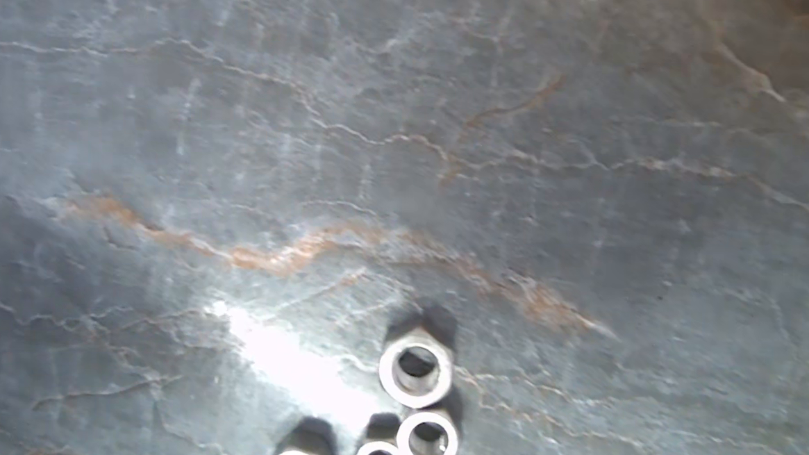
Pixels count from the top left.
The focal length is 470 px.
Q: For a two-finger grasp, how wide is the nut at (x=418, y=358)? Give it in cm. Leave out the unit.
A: 2.3
